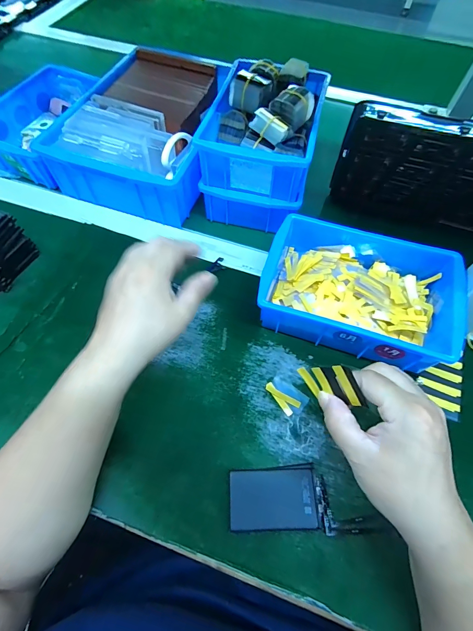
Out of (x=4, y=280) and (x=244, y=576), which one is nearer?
(x=244, y=576)

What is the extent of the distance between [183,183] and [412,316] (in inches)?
12.44

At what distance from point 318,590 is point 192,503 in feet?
0.406

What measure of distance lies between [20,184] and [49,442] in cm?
44.7

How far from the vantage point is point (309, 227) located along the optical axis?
395 mm

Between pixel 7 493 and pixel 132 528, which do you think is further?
pixel 132 528

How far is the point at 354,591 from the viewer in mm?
265

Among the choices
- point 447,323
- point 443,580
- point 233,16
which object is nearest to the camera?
point 443,580

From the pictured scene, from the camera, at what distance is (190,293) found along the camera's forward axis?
0.275 meters

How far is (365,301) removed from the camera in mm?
359

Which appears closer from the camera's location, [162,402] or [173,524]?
[173,524]

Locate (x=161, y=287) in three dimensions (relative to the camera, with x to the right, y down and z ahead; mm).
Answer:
(-60, -22, 255)

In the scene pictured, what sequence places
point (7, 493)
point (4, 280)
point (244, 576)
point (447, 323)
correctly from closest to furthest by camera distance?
1. point (7, 493)
2. point (244, 576)
3. point (447, 323)
4. point (4, 280)

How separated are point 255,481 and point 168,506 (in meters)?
0.081

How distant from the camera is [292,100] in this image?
37.4 centimetres

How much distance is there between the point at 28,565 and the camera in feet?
0.781

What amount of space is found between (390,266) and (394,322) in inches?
3.20

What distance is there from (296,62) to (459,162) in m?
0.257

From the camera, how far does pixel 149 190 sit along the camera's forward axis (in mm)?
411

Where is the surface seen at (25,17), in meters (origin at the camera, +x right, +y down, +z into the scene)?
(-0.491, -0.692, 0.745)

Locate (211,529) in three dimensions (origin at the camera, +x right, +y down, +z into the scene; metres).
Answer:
(-0.022, 0.189, 0.283)

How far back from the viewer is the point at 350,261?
1.299 feet

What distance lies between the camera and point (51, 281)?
404 mm
